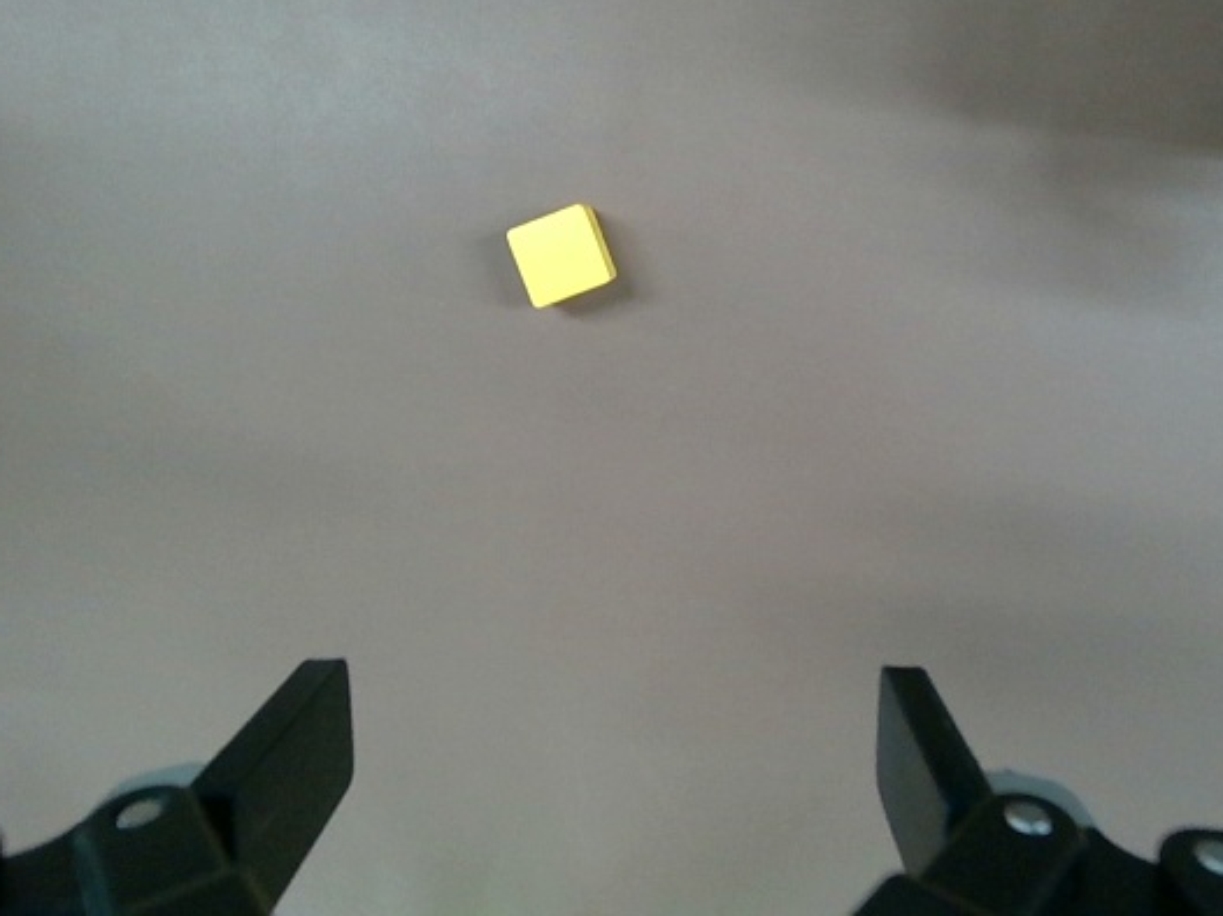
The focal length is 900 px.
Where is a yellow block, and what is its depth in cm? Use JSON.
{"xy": [561, 254], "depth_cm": 53.2}
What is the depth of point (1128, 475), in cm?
59.2
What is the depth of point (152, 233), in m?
0.585
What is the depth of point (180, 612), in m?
0.622
